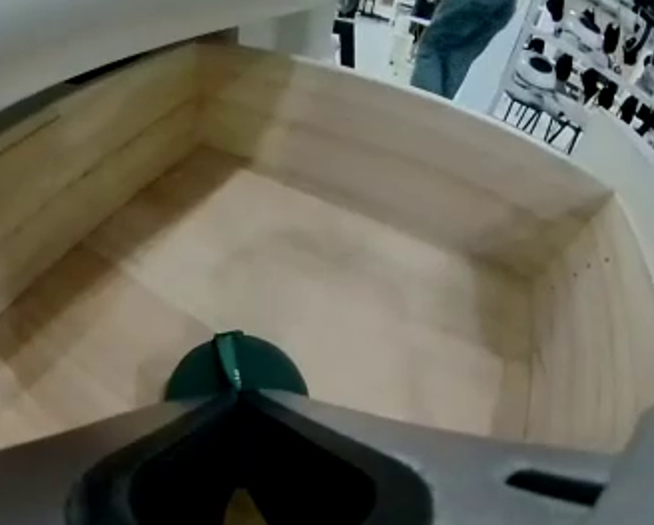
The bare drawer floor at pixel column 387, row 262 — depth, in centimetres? around 17.6 centimetres
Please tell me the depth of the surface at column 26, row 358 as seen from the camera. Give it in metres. around 0.091 metres
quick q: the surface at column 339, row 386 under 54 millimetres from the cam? no
